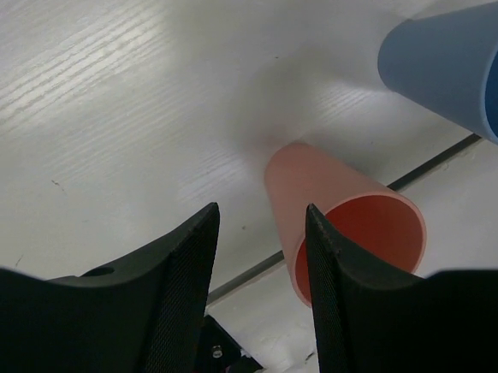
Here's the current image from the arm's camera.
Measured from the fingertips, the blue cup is 137 mm away.
